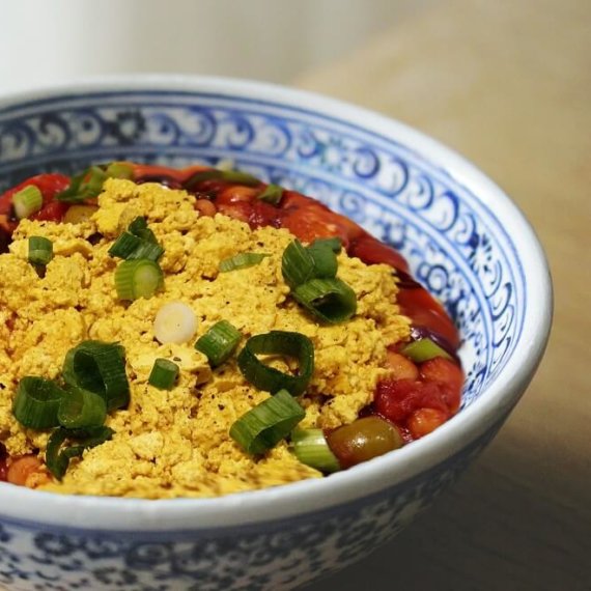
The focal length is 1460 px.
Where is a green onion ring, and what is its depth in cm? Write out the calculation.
Pixel: (280, 348)
Endpoints: (238, 360), (313, 362)
Apparent size = sqrt((313 - 238)^2 + (362 - 360)^2) = 75 px
Physical size ≈ 1.8 cm
Depth = focal length * physical size / apparent size = 1460 * 1.8 / 75 = 35.0 cm
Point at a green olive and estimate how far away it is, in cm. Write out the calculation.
Pixel: (364, 440)
Endpoints: (331, 448), (399, 431)
Apparent size = sqrt((399 - 331)^2 + (448 - 431)^2) = 70 px
Physical size ≈ 1.7 cm
Depth = focal length * physical size / apparent size = 1460 * 1.7 / 70 = 35.5 cm
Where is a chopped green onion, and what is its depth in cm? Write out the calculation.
Pixel: (266, 423)
Endpoints: (237, 443), (297, 402)
Apparent size = sqrt((297 - 237)^2 + (443 - 402)^2) = 73 px
Physical size ≈ 1.7 cm
Depth = focal length * physical size / apparent size = 1460 * 1.7 / 73 = 34.0 cm
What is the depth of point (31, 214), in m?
0.412
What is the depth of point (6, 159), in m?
0.445
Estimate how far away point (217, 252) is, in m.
0.384
